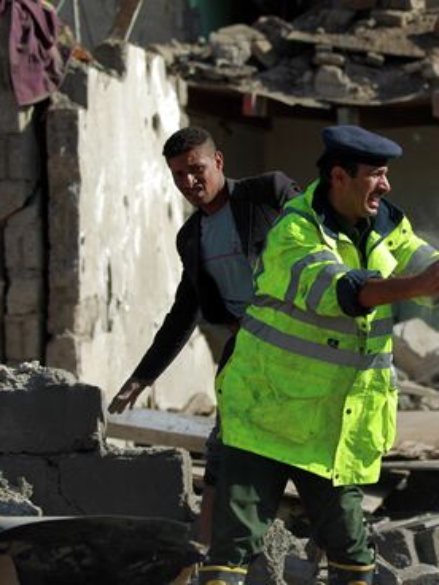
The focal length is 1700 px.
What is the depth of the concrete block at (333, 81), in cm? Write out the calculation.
Edges: (313, 85), (353, 85)
Physical span ≈ 36.6 cm
Span in the image = 353 − 313 = 40 px
Depth = focal length × physical span / span in the image = 1700 × 36.6 / 40 = 1555.5 cm
